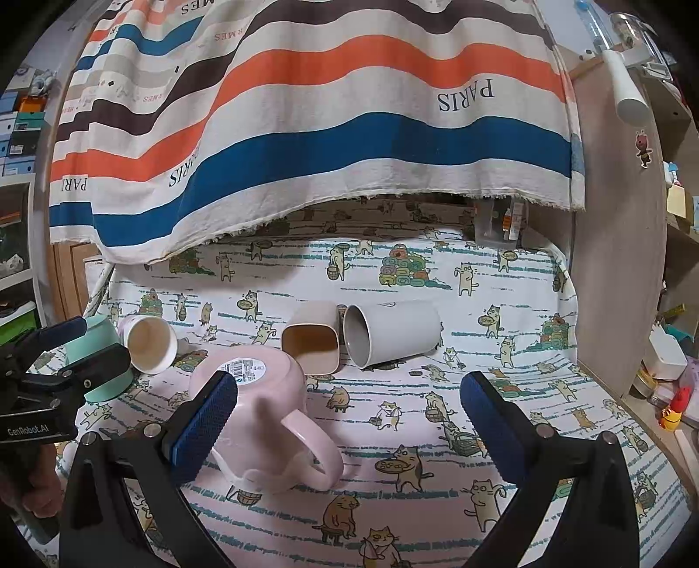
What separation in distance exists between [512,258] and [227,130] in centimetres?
46.0

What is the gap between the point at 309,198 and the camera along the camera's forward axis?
359 mm

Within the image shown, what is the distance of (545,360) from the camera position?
0.352 metres

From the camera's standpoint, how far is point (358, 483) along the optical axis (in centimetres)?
16.8

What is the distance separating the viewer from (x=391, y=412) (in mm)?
255

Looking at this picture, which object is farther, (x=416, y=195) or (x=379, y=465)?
(x=416, y=195)

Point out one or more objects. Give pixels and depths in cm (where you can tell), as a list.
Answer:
- beige square cup (313, 341): 37.2 cm
- mint cup (99, 337)
- grey cup (393, 332): 31.7 cm
- pink mug (267, 406): 13.9 cm
- wooden panel (621, 262)
- white cup (151, 343): 31.6 cm

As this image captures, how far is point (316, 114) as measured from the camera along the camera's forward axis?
320 mm

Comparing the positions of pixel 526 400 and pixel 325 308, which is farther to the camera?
pixel 325 308

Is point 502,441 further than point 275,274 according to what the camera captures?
No

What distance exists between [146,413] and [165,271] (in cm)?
32.0

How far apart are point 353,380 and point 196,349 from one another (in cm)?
24.7

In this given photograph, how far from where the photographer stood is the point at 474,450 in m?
0.193

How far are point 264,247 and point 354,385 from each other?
0.256 m

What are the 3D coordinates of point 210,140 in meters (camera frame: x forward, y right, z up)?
(0.287, -0.189, 0.211)

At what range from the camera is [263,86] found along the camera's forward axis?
262 millimetres

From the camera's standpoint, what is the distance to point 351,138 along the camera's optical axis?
1.025 feet

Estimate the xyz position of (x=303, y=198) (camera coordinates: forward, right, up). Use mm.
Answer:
(352, -63, 134)
